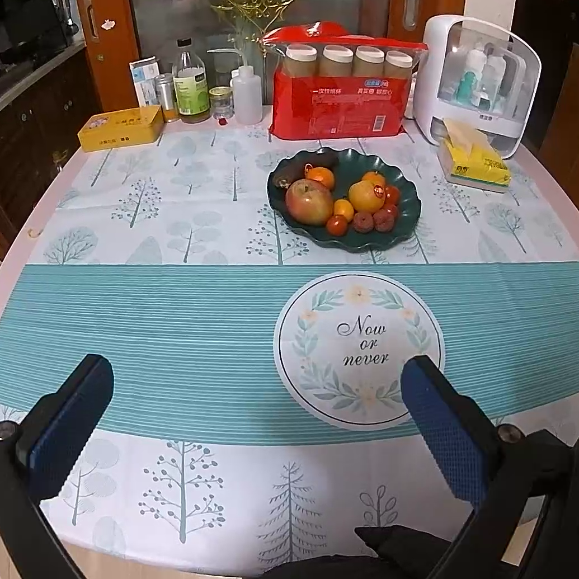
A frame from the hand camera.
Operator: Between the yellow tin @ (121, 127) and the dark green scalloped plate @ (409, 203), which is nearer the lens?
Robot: The dark green scalloped plate.
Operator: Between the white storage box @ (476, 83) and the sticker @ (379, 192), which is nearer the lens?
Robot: The sticker.
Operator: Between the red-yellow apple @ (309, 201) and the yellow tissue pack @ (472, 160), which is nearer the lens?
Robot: The red-yellow apple.
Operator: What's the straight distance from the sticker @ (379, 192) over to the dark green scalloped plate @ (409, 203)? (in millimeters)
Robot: 75 mm.
